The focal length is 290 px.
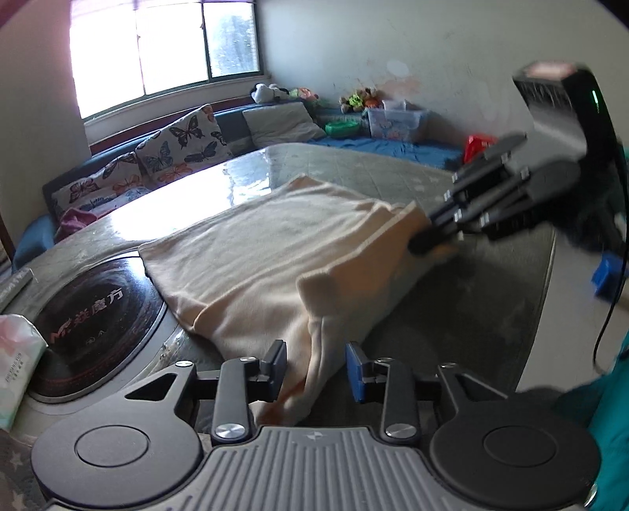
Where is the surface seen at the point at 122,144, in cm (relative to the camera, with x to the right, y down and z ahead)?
(-131.3, -90.5, 151.2)

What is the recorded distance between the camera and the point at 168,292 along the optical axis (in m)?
0.26

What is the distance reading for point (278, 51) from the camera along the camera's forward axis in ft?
7.90

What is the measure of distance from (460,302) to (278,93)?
2.54 metres

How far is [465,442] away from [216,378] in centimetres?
8.2

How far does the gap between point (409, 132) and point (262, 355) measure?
6.849 feet

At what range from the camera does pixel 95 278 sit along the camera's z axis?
1.028 ft

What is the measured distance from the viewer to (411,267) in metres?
0.23

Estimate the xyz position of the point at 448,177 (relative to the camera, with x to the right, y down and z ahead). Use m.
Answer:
(0.243, -0.182, 0.472)

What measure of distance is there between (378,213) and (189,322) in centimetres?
21.6

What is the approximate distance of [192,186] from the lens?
1.791 feet

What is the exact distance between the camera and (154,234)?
386 millimetres

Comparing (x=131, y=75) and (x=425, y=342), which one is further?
(x=131, y=75)

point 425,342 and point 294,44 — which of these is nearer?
point 425,342

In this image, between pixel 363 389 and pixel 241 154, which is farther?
pixel 241 154

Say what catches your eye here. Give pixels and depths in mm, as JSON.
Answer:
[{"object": "round black cooktop", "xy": [87, 315], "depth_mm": 257}, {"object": "cream garment", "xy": [275, 251], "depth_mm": 304}]

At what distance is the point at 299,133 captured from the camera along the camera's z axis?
2.09 m

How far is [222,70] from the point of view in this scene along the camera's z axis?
2.40 metres
